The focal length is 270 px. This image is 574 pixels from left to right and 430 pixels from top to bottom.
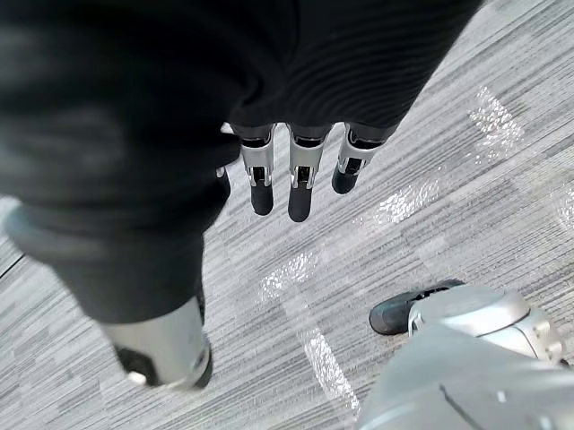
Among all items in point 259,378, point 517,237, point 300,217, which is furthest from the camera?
point 259,378

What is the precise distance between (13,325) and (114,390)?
0.641 metres

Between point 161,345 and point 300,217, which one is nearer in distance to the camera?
point 161,345

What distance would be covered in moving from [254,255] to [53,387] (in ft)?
2.869

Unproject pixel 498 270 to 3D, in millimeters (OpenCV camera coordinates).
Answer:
(387, 78, 473)

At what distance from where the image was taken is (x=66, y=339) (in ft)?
2.949

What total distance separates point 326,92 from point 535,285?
1.918ft

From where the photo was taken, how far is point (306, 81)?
0.064 meters

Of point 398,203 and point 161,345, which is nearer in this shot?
point 161,345

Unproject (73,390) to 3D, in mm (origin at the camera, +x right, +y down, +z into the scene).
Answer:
(-658, 526, 852)

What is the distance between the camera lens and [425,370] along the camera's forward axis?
0.254m

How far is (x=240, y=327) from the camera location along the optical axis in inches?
25.51

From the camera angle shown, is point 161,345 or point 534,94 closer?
point 161,345

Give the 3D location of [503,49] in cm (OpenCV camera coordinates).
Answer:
(45.2, -35.6, 52.9)

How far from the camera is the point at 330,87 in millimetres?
67

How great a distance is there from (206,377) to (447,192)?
571 millimetres

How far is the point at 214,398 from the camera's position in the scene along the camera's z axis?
2.128 feet

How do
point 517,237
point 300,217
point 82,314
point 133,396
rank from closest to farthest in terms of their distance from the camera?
1. point 300,217
2. point 517,237
3. point 133,396
4. point 82,314

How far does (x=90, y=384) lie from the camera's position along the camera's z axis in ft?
2.698

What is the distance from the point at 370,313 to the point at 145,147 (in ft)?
1.858

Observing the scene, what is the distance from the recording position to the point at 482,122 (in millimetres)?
521

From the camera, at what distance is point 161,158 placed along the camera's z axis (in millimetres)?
46

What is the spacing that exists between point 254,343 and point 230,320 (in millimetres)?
83
